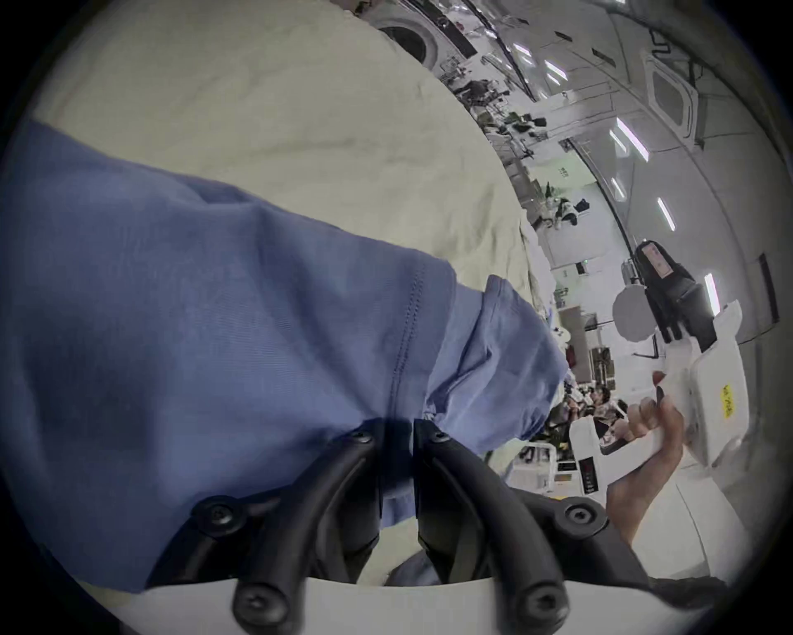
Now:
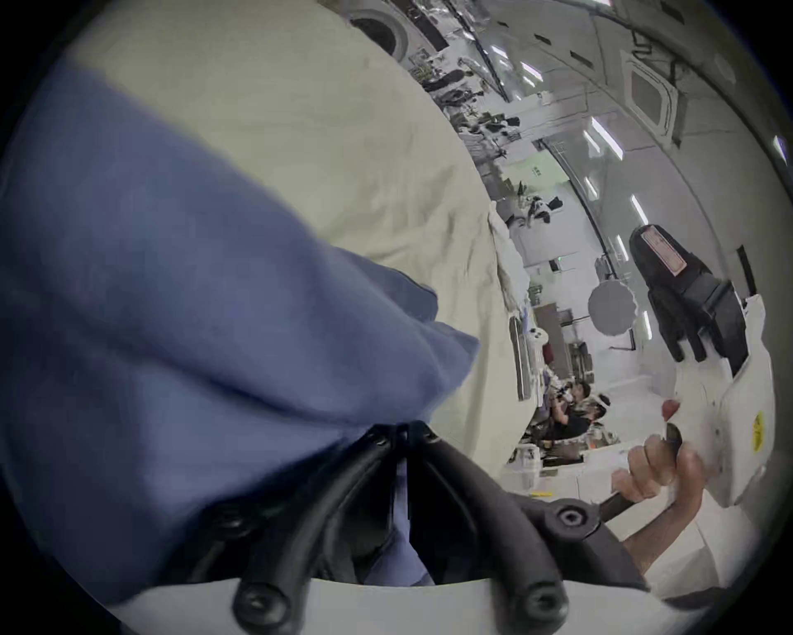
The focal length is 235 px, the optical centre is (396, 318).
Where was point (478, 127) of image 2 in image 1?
[506, 127]
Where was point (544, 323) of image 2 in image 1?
[568, 324]
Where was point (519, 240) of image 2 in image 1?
[546, 243]
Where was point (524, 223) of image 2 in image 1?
[551, 225]
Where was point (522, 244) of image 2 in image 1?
[549, 246]
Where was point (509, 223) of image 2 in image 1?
[537, 225]
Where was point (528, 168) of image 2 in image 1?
[556, 169]
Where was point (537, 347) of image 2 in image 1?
[559, 343]
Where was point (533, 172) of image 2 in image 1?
[561, 172]
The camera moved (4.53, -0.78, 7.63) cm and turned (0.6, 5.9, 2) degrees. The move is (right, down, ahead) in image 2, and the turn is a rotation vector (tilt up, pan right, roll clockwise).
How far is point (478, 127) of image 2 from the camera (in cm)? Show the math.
Match in image 1: (506, 127)
Lens distortion: too large to triangulate
Depth by eye ≈ 315.6 cm
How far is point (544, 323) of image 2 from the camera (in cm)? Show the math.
Match in image 1: (568, 324)
Lens distortion: too large to triangulate
Depth by eye ≈ 303.7 cm
